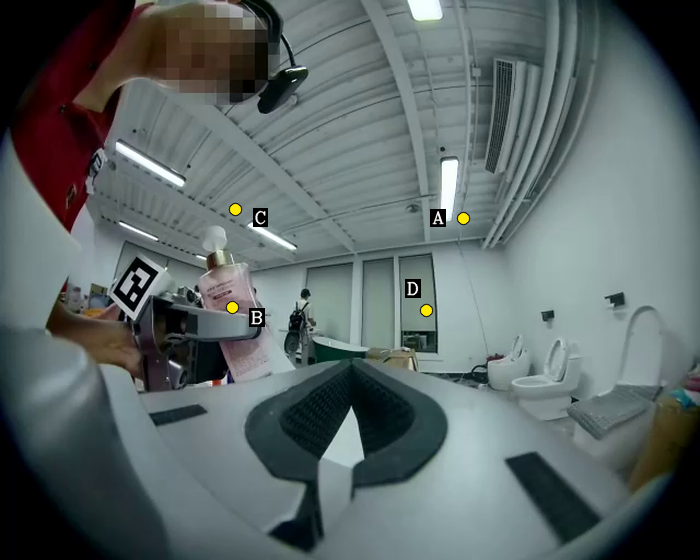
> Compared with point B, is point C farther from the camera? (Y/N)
Y.
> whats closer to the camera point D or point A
Point A is closer.
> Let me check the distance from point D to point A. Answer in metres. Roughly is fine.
Roughly 2.1m in a straight line.
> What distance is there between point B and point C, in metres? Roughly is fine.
Approximately 3.8m.
